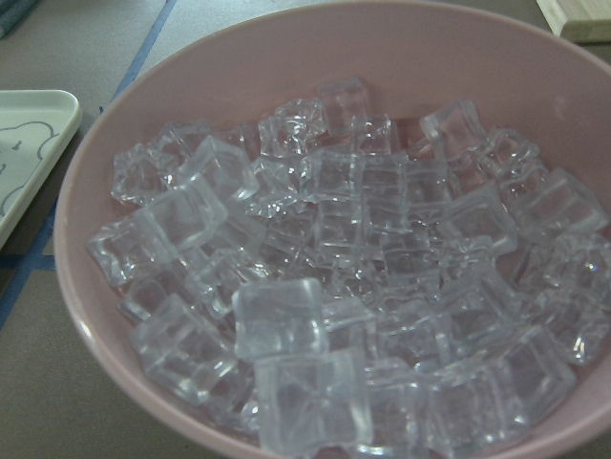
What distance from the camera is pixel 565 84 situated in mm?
180

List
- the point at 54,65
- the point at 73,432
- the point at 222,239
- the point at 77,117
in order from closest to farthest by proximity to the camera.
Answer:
the point at 222,239, the point at 73,432, the point at 77,117, the point at 54,65

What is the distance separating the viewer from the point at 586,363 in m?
0.130

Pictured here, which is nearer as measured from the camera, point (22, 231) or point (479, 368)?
point (479, 368)

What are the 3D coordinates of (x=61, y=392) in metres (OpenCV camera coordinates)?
(-0.114, 0.075, 0.207)

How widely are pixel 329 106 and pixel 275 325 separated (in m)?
0.136

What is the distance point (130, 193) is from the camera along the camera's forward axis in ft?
0.559

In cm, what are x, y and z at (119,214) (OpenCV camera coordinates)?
(-7.1, -0.7, 16.8)

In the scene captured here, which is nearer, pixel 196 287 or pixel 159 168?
pixel 196 287

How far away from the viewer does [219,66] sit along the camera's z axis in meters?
0.204

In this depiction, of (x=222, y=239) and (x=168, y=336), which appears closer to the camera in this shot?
(x=168, y=336)

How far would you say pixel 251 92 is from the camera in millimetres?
217

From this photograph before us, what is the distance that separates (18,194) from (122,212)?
16.7cm

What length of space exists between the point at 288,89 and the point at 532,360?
163 millimetres

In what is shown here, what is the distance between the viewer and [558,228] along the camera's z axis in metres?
0.169

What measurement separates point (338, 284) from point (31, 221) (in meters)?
0.206

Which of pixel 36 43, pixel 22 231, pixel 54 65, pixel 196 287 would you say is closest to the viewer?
pixel 196 287

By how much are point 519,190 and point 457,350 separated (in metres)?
0.083

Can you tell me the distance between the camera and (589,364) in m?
0.129

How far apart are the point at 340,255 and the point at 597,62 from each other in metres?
0.123

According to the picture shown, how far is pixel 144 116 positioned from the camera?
0.185 meters

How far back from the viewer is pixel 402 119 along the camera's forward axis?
23.2cm

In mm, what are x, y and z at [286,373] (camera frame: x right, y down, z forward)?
(-5, 37, 116)
